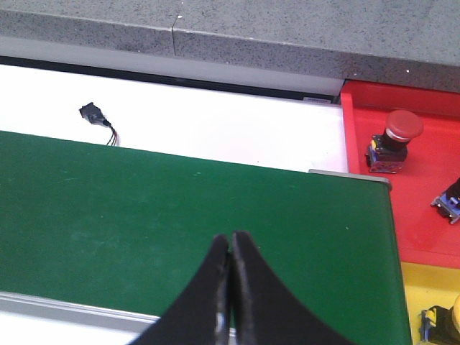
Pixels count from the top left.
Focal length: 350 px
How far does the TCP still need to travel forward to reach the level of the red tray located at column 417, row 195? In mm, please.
Still 258 millimeters.

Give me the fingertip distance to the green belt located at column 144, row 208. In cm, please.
I estimate 20.4 centimeters.

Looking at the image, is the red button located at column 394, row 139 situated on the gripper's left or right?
I'd say right.

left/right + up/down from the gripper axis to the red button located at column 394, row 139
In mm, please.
You'd move 172 millimeters right and 34 millimeters down.

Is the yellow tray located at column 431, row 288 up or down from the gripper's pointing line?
It's down in the gripper's frame.

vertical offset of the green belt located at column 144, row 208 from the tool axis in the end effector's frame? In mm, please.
Go 72 millimeters down.

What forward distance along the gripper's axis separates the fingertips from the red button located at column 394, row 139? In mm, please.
254 millimeters.

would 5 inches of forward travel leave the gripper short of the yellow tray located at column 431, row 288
Yes.

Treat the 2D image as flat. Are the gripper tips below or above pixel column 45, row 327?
The gripper tips appear above pixel column 45, row 327 in the 2D image.

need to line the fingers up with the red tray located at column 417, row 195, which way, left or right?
For the red tray located at column 417, row 195, it's right.

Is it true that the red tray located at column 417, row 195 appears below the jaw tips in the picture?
No.

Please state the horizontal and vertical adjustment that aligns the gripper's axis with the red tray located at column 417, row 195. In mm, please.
It's 210 millimeters right and 100 millimeters down in the gripper's frame.

